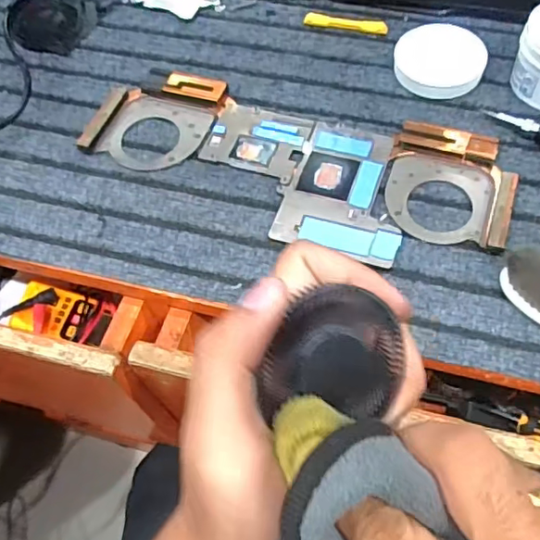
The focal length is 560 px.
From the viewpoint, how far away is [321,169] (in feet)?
1.476

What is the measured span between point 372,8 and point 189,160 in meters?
0.251

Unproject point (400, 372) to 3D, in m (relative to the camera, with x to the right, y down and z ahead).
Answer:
(0.050, 0.039, 0.207)

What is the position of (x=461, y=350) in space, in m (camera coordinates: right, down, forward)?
(0.129, 0.054, 0.363)

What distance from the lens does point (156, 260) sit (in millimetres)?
425

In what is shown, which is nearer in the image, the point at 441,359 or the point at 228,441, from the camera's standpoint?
the point at 228,441

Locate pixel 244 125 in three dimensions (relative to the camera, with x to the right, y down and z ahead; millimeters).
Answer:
(-21, -122, 484)

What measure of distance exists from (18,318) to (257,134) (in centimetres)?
26.4

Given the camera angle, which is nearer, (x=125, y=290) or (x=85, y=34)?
(x=125, y=290)

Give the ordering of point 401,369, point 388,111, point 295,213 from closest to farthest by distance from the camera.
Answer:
point 401,369 < point 295,213 < point 388,111

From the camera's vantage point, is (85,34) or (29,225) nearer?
(29,225)

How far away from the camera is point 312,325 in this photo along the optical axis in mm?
192

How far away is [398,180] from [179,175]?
17.9cm

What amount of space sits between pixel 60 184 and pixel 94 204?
0.039 m

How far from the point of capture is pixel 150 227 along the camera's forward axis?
443 mm

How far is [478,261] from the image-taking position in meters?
0.397

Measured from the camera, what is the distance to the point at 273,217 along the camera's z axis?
0.438 metres

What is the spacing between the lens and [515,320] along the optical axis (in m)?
0.370

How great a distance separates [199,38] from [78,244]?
0.816 ft

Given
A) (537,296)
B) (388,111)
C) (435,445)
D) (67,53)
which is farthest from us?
(67,53)

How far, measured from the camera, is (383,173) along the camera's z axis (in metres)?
0.444

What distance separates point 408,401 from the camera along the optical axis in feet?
0.678

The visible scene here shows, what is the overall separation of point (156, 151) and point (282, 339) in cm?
33.8
